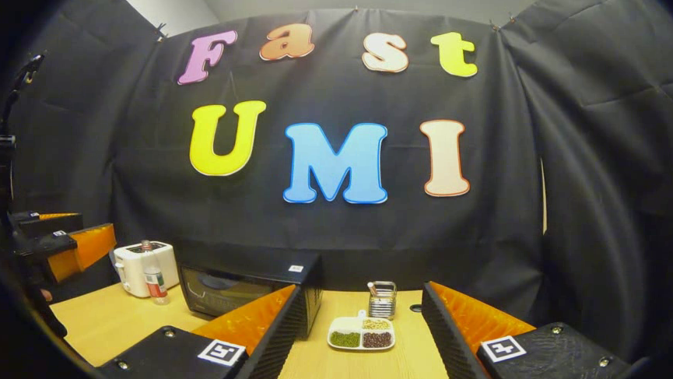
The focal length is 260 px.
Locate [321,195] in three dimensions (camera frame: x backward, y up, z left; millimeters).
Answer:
(-828, -24, 49)

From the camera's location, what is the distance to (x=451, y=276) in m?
0.768

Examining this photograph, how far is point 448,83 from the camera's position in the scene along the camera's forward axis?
0.798m

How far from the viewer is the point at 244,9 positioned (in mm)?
1695

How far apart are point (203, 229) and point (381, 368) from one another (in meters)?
0.825

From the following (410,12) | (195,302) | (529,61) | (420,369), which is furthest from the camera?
(410,12)

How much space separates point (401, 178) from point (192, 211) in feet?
2.677

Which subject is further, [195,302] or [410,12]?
[410,12]

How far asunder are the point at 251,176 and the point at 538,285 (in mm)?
1180

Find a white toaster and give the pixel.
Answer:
[134,265]

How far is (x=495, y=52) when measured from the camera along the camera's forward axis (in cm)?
78.9

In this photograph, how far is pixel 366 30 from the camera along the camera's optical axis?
0.851m

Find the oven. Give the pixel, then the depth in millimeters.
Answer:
[244,292], 500 millimeters

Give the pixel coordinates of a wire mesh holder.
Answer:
[382,300]

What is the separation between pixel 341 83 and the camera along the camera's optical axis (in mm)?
835

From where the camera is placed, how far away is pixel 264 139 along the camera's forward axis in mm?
856

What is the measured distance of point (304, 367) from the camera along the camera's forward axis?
38.9 cm

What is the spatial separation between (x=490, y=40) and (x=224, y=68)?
1224 millimetres

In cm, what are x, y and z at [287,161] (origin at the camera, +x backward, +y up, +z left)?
(-84.5, 10.9, 17.0)

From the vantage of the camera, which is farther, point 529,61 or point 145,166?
point 145,166
